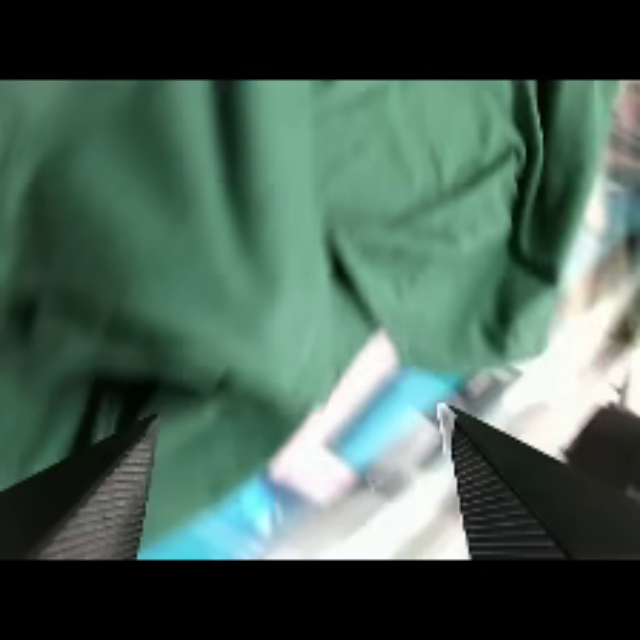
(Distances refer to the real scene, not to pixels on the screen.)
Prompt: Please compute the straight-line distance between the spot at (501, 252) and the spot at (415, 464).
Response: 17.4 centimetres

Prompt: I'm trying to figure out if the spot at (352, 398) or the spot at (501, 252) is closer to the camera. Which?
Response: the spot at (352, 398)

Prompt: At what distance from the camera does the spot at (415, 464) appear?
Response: 52.9 centimetres

